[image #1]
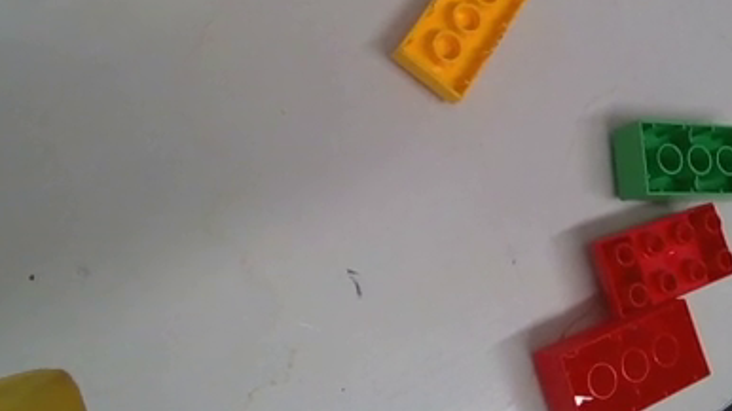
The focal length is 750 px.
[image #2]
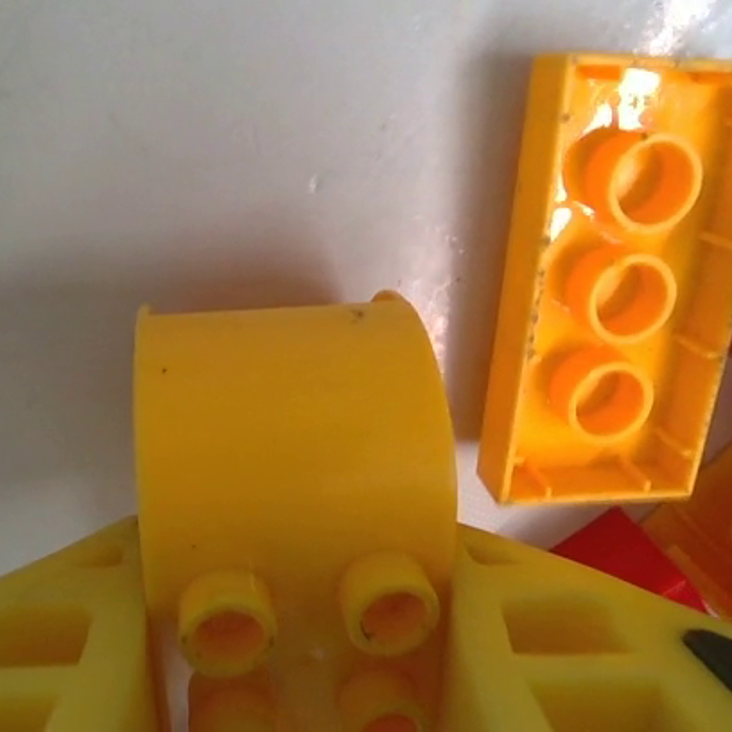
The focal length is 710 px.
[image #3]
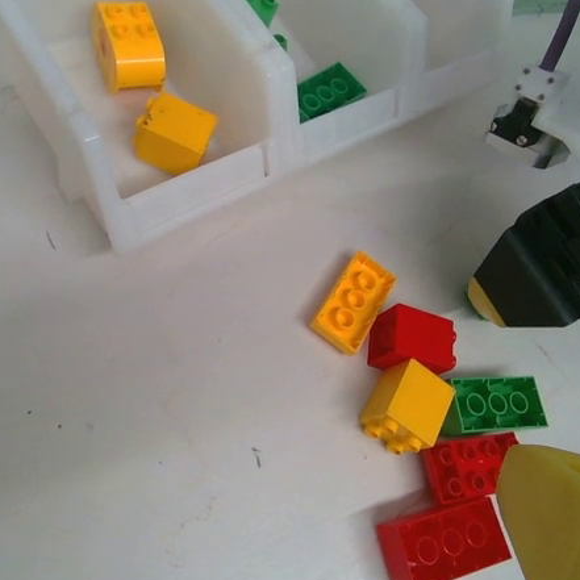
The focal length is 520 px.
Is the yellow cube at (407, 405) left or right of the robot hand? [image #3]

right

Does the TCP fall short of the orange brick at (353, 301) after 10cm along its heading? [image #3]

yes

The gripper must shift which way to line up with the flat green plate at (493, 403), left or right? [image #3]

right

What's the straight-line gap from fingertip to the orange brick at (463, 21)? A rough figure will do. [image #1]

22cm

